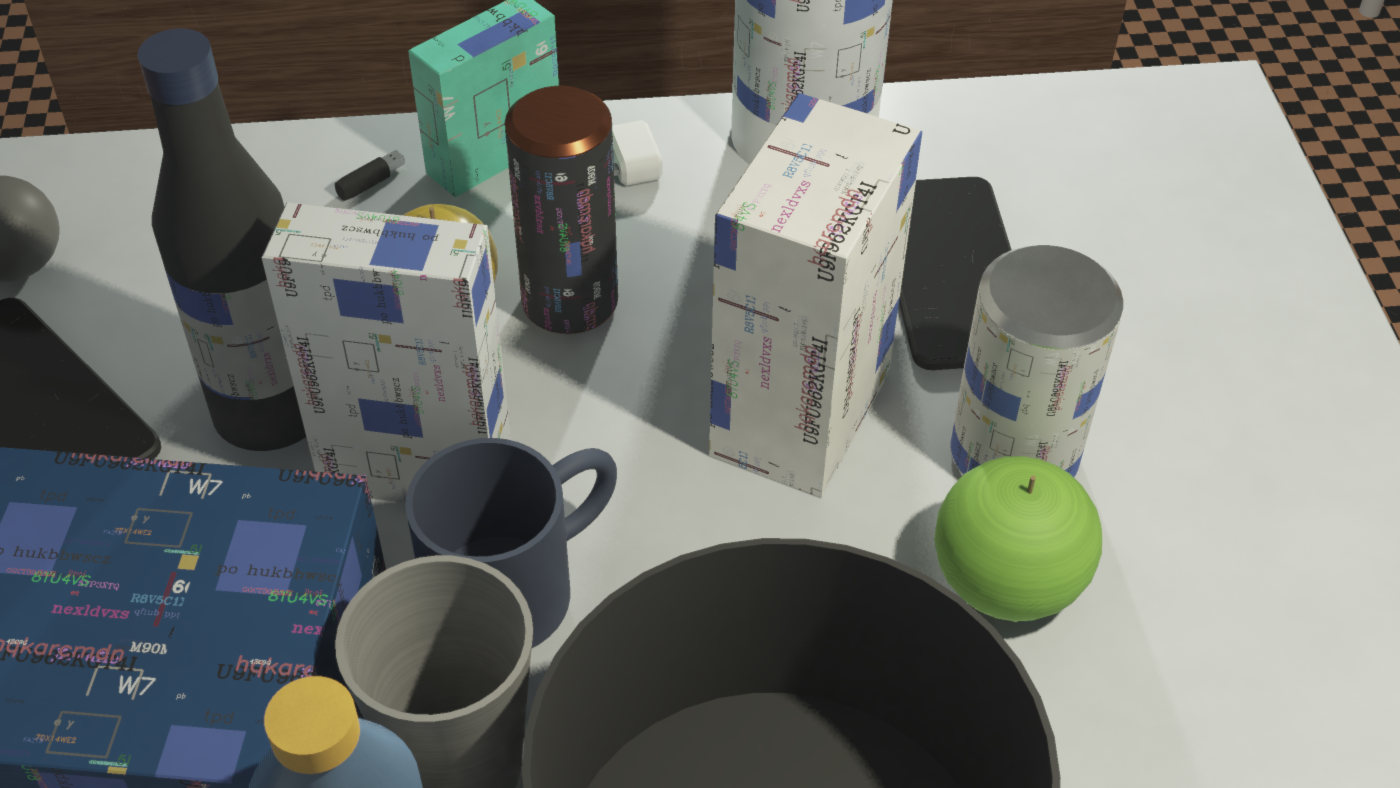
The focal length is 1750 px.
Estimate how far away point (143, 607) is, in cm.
71.6
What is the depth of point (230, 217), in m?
0.781
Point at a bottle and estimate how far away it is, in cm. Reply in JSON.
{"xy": [218, 246], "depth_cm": 78.5}
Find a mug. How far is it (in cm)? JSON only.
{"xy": [507, 513], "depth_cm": 83.8}
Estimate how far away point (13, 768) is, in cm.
67.2
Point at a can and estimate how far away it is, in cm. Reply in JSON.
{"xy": [563, 207], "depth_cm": 87.2}
